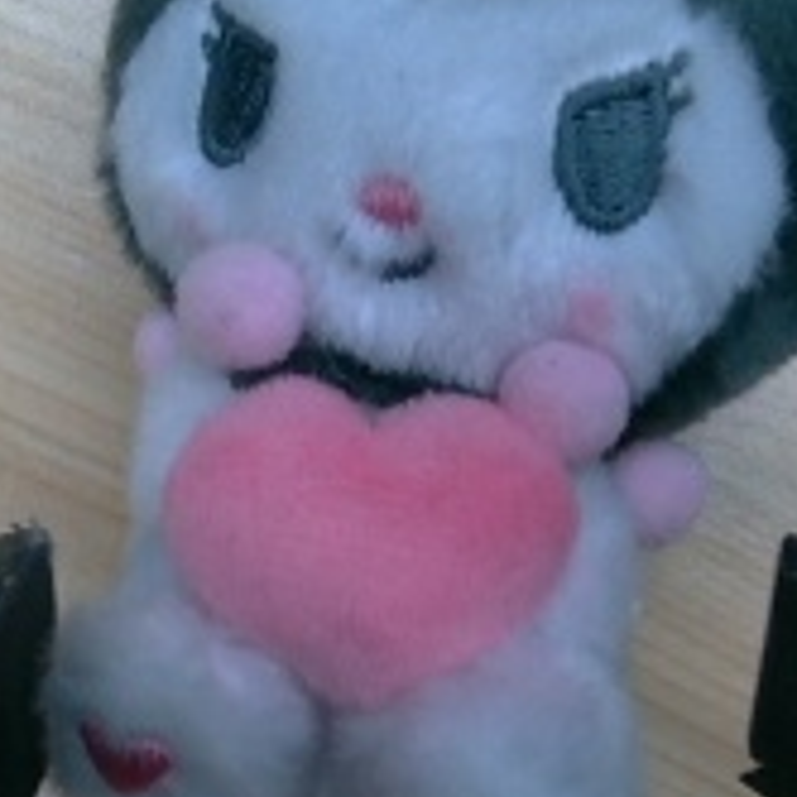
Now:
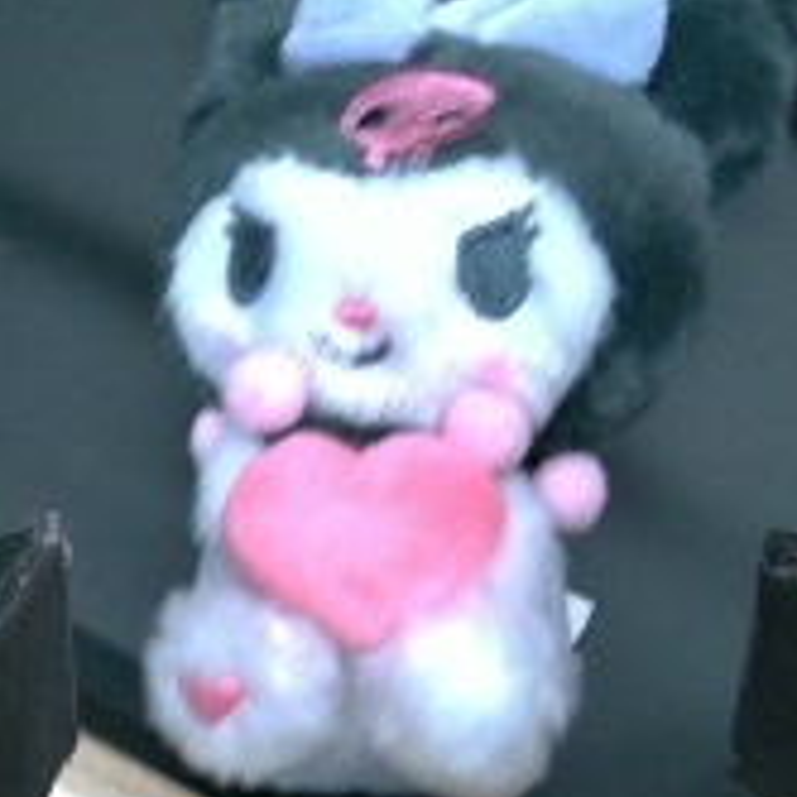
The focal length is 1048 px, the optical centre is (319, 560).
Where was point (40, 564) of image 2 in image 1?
on the gripper
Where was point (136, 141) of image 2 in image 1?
out of view
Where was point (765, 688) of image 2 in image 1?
on the gripper
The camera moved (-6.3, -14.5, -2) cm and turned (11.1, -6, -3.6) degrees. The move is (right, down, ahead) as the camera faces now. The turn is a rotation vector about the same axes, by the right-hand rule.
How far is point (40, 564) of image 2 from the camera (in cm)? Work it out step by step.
Same point in image 1: it moves with the camera, so can't triangulate
Estimated depth ≈ 9.4 cm
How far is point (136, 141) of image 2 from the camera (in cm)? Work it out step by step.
Same point in image 1: out of view, so can't triangulate
Estimated depth ≈ 17.6 cm
